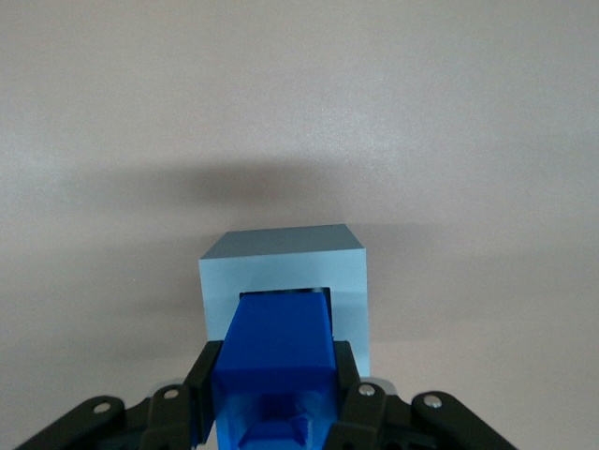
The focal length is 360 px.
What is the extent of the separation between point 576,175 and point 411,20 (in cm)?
17.1

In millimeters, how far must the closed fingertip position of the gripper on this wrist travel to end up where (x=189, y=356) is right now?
165

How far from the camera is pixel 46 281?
10.82 inches

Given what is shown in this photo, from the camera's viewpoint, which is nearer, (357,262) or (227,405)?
(227,405)

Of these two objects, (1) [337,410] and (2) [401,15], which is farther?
(2) [401,15]

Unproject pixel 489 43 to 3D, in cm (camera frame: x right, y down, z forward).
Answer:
(13.3, -13.0, 25.5)

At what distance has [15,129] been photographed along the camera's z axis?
0.839ft

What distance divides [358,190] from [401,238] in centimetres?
4.9

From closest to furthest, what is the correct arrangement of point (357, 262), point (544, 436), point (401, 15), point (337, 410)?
point (337, 410) → point (357, 262) → point (401, 15) → point (544, 436)

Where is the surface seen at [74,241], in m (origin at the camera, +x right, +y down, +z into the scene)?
(-0.173, 0.012, 0.270)

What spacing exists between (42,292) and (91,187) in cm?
9.2

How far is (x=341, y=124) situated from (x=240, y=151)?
7.6 centimetres

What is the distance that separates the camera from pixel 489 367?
0.30m

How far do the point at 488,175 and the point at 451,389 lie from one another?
0.18 metres

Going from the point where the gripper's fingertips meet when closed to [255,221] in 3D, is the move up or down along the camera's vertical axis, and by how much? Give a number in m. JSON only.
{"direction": "up", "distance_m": 0.056}

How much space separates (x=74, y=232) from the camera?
0.883 ft

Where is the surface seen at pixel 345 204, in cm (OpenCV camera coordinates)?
(3.2, -1.6, 27.1)

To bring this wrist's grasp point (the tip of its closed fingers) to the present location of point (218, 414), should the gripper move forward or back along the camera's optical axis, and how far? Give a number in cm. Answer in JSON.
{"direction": "back", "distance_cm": 3.0}

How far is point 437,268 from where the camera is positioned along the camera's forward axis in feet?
0.92

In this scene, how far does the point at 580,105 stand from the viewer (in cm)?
26.4

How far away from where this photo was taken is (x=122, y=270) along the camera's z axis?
10.83 inches

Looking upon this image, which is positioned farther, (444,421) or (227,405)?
(227,405)

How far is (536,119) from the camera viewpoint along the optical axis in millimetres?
264

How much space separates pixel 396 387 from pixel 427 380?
2.6cm

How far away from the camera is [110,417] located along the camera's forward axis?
0.322ft

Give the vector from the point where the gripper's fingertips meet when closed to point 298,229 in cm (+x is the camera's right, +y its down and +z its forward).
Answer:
(0.6, -5.1, 10.9)

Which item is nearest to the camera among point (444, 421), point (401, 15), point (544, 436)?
point (444, 421)
